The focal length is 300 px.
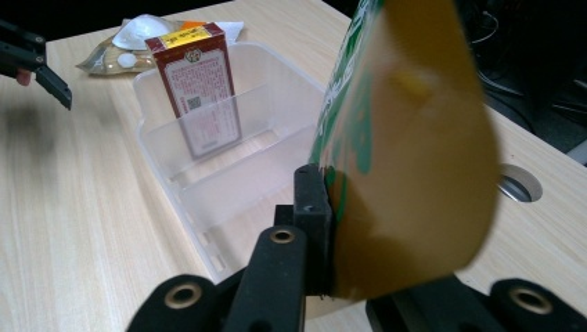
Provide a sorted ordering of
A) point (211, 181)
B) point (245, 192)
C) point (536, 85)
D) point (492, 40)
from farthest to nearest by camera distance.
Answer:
point (492, 40) > point (536, 85) > point (245, 192) > point (211, 181)

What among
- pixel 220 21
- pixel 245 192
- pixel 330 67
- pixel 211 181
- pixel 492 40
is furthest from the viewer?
pixel 492 40

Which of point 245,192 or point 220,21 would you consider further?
point 220,21

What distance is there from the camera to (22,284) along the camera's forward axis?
236mm

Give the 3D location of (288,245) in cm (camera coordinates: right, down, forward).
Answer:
(-0.1, 1.8, 6.8)

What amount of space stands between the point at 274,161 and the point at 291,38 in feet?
1.009

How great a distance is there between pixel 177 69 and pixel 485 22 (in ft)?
5.380

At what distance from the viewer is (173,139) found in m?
0.279

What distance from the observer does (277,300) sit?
0.052m

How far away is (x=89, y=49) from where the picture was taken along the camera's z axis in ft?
1.510

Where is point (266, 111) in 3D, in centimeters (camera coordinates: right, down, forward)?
(-2.9, -5.9, 32.8)

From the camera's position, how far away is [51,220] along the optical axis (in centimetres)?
27.2

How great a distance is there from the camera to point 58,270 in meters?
0.243

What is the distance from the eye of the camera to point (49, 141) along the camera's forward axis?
33.6cm

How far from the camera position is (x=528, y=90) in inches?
50.83

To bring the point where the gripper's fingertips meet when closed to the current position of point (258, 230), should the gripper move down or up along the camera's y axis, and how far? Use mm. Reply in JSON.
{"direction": "down", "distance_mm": 51}

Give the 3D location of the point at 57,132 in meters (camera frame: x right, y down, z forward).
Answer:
(-0.273, -0.039, 0.346)

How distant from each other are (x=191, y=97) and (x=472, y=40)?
5.089ft

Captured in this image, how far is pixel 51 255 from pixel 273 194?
19.5cm

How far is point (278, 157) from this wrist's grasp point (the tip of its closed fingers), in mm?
151

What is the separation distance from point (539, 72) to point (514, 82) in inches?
6.98

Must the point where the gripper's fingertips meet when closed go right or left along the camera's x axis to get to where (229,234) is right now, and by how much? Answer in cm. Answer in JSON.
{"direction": "left", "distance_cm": 6.5}

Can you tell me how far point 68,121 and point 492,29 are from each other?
1.678 metres

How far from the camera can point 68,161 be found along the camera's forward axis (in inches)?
12.52

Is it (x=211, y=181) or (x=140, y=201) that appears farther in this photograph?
(x=140, y=201)

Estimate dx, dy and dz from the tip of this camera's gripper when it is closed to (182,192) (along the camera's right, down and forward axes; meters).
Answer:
(-0.088, 0.013, 0.102)

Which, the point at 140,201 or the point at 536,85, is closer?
the point at 140,201
